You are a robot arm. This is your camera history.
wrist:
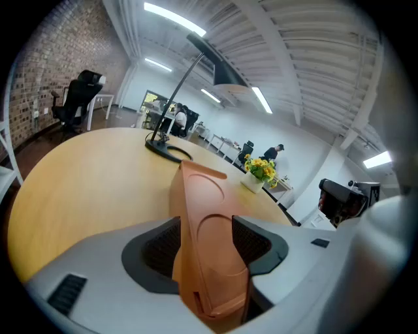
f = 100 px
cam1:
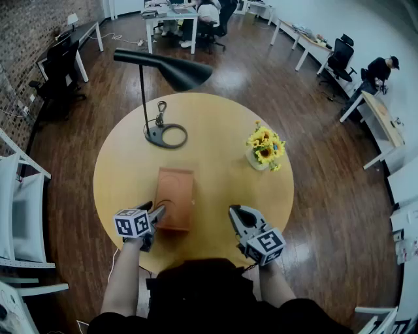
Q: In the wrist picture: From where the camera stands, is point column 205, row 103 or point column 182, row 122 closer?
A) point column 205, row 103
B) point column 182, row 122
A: B
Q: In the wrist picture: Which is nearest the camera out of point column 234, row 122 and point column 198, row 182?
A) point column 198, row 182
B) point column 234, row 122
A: A
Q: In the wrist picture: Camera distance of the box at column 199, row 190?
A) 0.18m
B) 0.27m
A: A
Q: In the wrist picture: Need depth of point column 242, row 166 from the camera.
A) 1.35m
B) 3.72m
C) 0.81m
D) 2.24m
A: B
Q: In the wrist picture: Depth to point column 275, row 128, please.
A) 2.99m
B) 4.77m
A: A
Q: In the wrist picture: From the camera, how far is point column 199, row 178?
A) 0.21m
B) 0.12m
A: A
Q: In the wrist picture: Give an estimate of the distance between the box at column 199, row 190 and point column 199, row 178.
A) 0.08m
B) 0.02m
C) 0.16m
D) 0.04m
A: D
